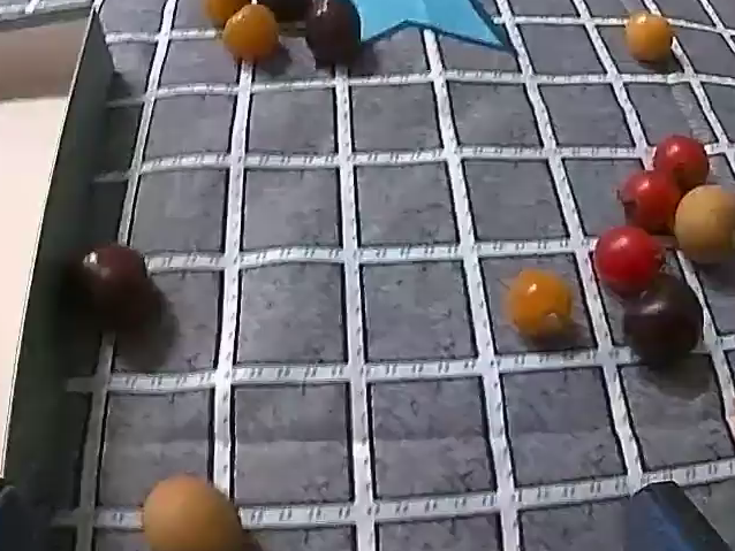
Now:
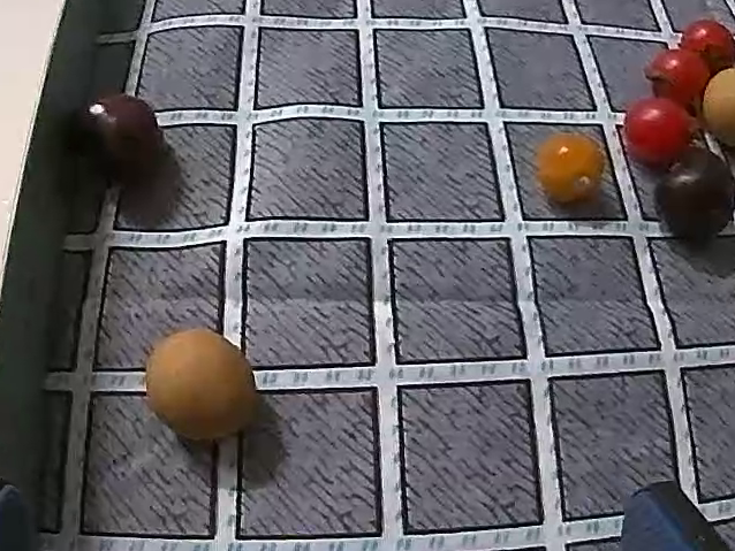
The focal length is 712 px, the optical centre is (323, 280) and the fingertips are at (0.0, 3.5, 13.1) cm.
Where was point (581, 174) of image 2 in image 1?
[550, 311]
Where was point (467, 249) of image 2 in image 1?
[441, 388]
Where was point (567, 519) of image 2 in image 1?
out of view
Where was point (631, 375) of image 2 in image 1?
[598, 502]
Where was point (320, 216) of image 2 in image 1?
[303, 360]
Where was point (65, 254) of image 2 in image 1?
[67, 397]
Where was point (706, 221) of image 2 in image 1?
[673, 347]
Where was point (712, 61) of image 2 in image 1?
[683, 179]
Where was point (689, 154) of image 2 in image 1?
[657, 281]
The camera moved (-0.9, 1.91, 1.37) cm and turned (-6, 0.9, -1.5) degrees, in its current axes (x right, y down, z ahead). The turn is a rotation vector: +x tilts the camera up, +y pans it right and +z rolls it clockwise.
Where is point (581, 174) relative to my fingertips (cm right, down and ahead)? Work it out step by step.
Same point in image 1: (550, 311)
Lens distortion: too large to triangulate
Depth by eye: about 18.9 cm
Right of the camera: about 7.2 cm
Down from the camera: about -3.0 cm
From the fingertips = (right, down, depth) - fingertips = (7.2, -3.0, 18.9) - (0.0, 3.5, 13.1) = (7.2, -6.5, 5.8) cm
If I closed now, would that point be between the fingertips? no
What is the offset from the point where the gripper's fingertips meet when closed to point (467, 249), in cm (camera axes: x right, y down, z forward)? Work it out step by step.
Same point in image 1: (441, 388)
Lens distortion: small
Corrected for the turn = (441, 388) rotated by (6, -0.9, 1.5) degrees = (426, 315)
Parallax in y = 315 - 249 = 66 px
Pixels from centre = 315 - 280 = 35 px
Depth = (focal length * move down - pixels from centre * move ahead) / parallax = (712 * 1.91 - 35 * 1.37) / 66 = (1359.92 - 47.95) / 66 = 1311.97 / 66 = 19.9 cm
Right of the camera = (x - centre x) * depth / focal length = (467 - 323) * 19.9 / 712 = 4.0 cm
Down from the camera = (y - centre y) * depth / focal length = (249 - 280) * 19.9 / 712 = -0.9 cm
From the fingertips = (right, down, depth) - fingertips = (4.0, -0.9, 19.9) - (0.0, 3.5, 13.1) = (4.0, -4.4, 6.8) cm
If I closed now, would that point be between the fingertips? no
